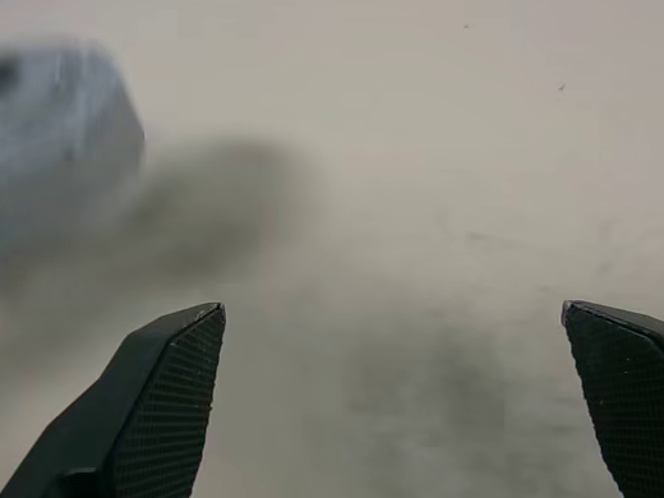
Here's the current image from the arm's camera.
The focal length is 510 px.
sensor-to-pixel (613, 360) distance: 8.5 centimetres
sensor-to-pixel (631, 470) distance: 7.9 centimetres
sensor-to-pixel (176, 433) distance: 7.6 centimetres
